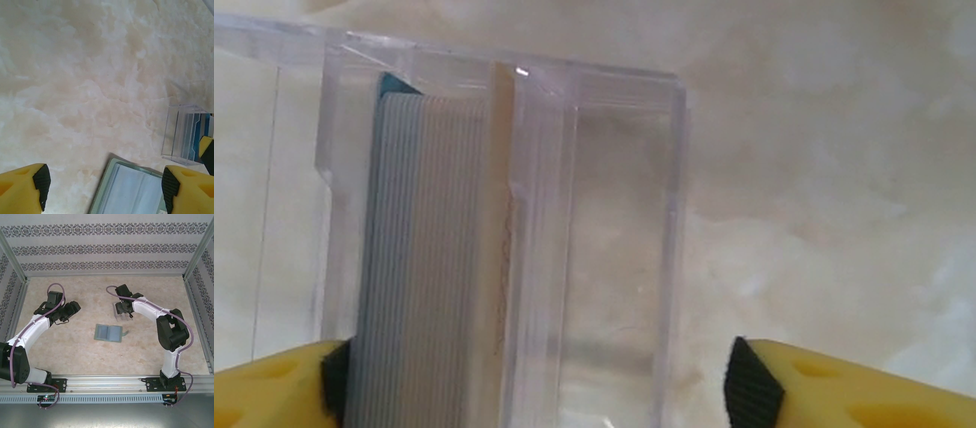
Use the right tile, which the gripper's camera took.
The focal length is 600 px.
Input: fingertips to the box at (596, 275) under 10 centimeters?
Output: Yes.
